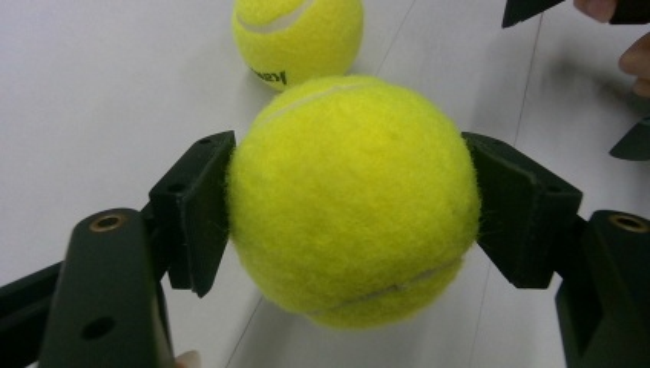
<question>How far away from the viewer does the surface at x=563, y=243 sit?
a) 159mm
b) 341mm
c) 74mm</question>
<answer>c</answer>
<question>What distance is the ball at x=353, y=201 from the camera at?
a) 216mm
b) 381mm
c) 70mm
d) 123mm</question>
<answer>c</answer>
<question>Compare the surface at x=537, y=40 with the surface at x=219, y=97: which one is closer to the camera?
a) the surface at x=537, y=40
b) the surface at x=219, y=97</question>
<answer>b</answer>
